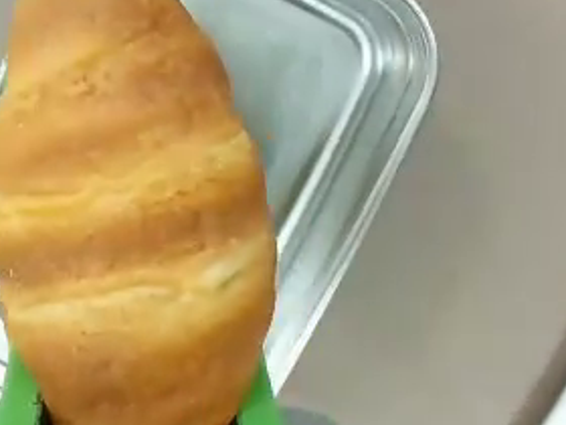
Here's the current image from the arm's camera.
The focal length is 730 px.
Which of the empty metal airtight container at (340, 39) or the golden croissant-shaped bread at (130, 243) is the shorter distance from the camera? golden croissant-shaped bread
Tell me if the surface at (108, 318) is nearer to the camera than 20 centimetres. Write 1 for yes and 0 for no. 1
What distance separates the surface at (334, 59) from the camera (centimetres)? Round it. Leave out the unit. 27
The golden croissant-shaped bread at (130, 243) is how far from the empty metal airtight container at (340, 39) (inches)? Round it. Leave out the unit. 7
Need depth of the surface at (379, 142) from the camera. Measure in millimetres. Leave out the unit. 250
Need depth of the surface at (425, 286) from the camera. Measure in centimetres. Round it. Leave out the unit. 30
